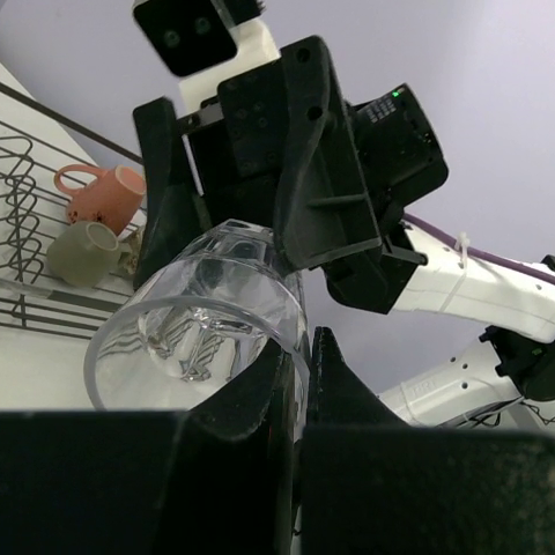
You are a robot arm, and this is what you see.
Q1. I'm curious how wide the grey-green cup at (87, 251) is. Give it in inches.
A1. Approx. 2.9 inches

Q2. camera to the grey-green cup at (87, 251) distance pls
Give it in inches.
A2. Approx. 19.1 inches

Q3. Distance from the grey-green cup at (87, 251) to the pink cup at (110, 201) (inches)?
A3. Approx. 3.1 inches

